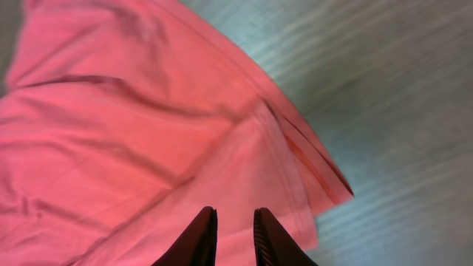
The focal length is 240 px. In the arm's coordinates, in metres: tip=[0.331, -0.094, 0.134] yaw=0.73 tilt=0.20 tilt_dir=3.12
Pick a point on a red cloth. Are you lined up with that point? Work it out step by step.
Red cloth: pixel (133, 126)
Going straight down, the gripper lands at: (257, 126)
Gap right in the image ≈ -0.131 m
Gap up in the image ≈ -0.007 m
Image right, in the arm's axes = (cos(yaw), sin(yaw)) = (cos(0.73), sin(0.73)) = (0.745, 0.667)
Image up, in the arm's axes = (-sin(yaw), cos(yaw)) = (-0.667, 0.745)
Move = gap right * image right + gap up * image up = -0.131 * (0.745, 0.667) + (-0.007) * (-0.667, 0.745) = (-0.093, -0.093) m
Target = tip + move = (0.331, -0.094) + (-0.093, -0.093) = (0.238, -0.187) m
Length of the move = sqrt((-0.093)^2 + (-0.093)^2) = 0.132 m
Lined up (within 0.02 m)? 0.132 >= 0.02, so no
